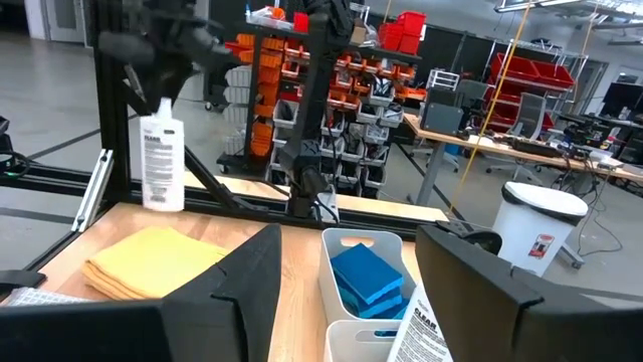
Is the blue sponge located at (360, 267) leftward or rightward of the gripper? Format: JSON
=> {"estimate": "right"}
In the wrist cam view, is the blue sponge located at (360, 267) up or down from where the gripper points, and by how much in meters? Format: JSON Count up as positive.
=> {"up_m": -0.236}
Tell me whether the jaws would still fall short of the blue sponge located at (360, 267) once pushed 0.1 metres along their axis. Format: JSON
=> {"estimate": true}
